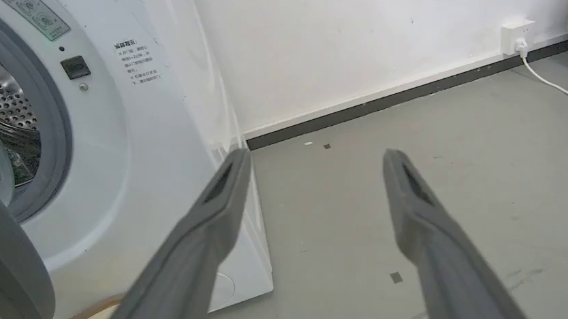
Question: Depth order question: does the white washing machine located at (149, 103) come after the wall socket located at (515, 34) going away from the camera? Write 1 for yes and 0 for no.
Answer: 0

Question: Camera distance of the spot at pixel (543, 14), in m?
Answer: 0.951

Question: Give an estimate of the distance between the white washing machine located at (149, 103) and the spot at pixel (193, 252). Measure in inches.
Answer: 13.6

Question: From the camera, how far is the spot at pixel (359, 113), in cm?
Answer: 102.8

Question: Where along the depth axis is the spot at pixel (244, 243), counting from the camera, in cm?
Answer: 52.8

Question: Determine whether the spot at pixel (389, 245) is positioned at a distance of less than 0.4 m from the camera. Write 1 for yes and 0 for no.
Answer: 0

